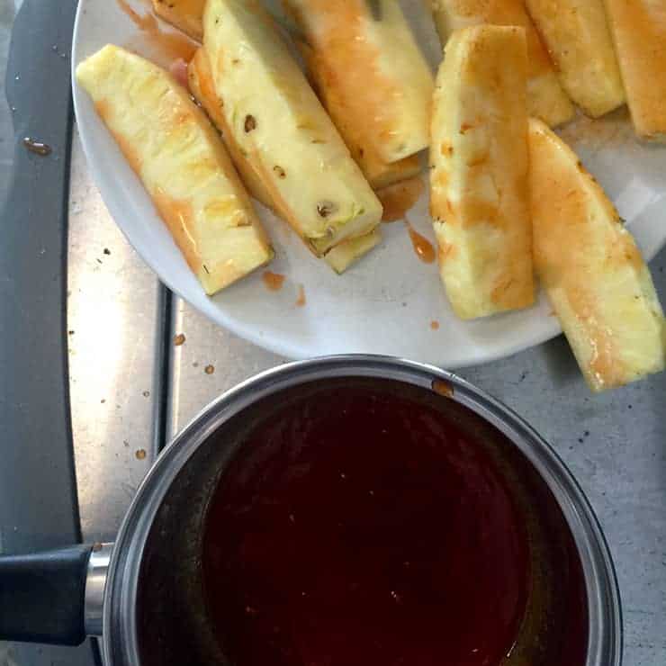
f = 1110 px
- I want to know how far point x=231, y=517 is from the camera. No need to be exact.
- 14 in
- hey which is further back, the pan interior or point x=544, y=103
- Point x=544, y=103
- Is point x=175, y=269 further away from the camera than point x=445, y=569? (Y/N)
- Y
